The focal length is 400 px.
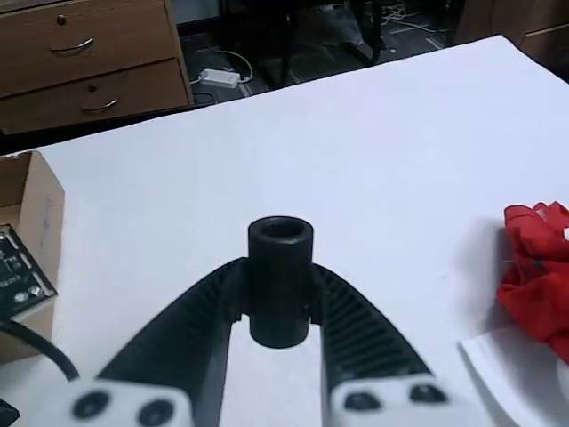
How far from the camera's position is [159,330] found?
98 mm

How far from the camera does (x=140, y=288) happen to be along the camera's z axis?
0.292 meters

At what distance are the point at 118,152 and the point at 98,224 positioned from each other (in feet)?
0.292

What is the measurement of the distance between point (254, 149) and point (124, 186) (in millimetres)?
122

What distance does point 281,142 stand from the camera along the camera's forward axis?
39.1 centimetres

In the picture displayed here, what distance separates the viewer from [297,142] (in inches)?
15.36

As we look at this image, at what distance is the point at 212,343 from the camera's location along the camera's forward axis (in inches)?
3.74

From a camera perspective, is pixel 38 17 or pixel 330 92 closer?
pixel 330 92

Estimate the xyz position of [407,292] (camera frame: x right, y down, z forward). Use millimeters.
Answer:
(82, 56, 286)

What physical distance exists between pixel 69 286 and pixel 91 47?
991 millimetres

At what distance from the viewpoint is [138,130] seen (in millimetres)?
408

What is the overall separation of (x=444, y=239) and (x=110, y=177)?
0.963ft

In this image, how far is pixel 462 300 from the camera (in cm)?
28.0

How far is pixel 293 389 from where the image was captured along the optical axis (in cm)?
24.6

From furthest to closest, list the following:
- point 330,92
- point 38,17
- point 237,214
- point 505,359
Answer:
point 38,17
point 330,92
point 237,214
point 505,359

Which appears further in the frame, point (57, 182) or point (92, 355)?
point (57, 182)

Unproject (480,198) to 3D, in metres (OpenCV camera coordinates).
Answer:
(0.159, -0.013, 0.340)

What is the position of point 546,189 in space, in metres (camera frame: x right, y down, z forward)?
(0.218, -0.021, 0.345)

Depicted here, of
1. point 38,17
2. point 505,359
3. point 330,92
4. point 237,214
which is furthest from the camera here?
point 38,17

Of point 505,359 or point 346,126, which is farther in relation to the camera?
point 346,126

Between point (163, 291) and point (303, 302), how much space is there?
18.9cm

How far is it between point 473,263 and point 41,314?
0.306 meters

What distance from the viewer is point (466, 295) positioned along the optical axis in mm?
283
